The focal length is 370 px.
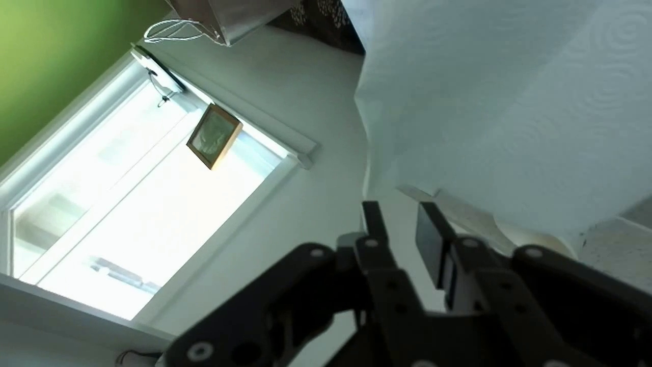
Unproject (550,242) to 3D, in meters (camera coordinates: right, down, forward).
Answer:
(0.218, 0.056, 0.366)

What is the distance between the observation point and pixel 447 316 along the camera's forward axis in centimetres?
9.5

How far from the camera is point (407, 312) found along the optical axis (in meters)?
0.087

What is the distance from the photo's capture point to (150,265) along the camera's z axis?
0.971 meters

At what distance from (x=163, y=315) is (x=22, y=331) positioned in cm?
34.9

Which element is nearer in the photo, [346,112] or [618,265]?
[618,265]

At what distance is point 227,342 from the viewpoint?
8.3 centimetres

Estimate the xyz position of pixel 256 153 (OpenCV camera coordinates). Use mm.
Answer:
(-191, -85, 1003)

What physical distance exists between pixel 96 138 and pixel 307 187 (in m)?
1.165

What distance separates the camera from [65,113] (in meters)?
1.451

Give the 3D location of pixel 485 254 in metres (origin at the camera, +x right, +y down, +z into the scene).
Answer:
(0.051, 0.023, 0.121)

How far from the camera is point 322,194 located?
2.370 ft

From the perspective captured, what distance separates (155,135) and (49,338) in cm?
106.7

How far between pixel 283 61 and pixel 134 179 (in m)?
0.622

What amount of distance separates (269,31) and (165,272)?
76.7 cm

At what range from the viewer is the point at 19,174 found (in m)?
1.377

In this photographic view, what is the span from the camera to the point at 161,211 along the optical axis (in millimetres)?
1075

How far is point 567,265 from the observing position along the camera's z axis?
11.5 cm

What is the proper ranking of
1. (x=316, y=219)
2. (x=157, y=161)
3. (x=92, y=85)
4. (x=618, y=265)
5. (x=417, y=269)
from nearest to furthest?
(x=618, y=265), (x=417, y=269), (x=316, y=219), (x=157, y=161), (x=92, y=85)

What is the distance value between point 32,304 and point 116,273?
65.9 cm

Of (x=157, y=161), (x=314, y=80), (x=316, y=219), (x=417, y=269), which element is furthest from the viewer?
(x=157, y=161)

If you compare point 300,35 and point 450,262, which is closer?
point 450,262
